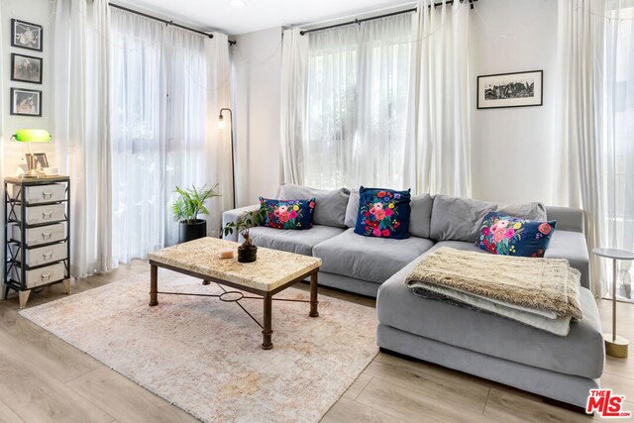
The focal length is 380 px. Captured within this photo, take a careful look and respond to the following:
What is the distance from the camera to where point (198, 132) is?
15.0ft

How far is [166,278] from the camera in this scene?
11.6 feet

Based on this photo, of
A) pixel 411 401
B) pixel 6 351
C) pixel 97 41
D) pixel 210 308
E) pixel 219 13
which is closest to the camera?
pixel 411 401

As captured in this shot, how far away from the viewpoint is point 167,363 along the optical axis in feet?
7.03

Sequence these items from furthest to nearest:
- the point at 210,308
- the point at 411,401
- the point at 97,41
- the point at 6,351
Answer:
the point at 97,41 > the point at 210,308 > the point at 6,351 > the point at 411,401

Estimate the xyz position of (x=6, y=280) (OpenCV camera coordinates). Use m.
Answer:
(-2.47, 0.55, 3.01)

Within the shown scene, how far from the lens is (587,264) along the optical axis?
2.35m

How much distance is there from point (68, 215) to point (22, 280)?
576 mm

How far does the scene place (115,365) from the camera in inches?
82.8

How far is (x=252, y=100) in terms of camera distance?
4.90 metres

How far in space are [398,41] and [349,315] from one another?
276 centimetres

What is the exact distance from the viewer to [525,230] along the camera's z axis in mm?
2684

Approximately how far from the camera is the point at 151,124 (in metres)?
4.03

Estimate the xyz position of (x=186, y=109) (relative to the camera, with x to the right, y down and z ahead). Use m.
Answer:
(-1.52, -1.19, 4.42)

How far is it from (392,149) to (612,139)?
5.95 ft

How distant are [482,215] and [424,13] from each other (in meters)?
1.98

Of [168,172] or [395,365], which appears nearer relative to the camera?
[395,365]

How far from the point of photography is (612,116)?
118 inches

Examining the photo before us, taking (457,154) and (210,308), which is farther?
(457,154)

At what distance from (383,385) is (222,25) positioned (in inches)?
169

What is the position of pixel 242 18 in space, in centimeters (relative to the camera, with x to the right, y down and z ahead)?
(-84, -218, 427)

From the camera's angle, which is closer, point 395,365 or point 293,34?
point 395,365

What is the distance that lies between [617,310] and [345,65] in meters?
3.32
